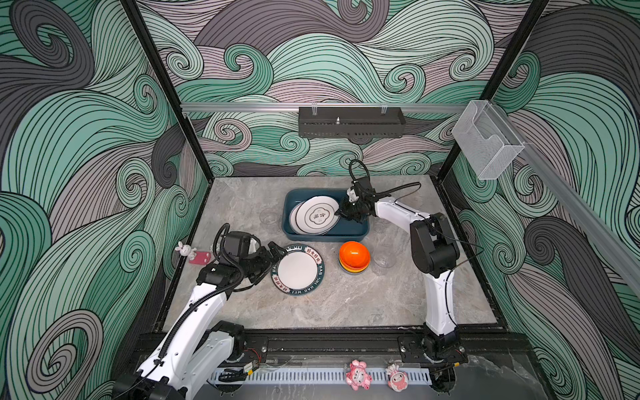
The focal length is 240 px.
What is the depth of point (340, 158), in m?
1.221
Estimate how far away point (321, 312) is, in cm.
82.7
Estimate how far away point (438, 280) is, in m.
0.587
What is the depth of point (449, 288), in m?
0.603
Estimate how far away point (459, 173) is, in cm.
114.4
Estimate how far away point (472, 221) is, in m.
1.050
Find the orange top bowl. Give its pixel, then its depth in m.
(353, 255), 0.920 m
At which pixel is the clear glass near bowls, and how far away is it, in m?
(381, 262), 0.941 m
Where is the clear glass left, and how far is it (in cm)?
(271, 220), 104.4 cm
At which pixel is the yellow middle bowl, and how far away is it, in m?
(346, 268), 0.869 m
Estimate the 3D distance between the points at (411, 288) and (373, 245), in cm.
21.1
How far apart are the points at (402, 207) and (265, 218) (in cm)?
57.3
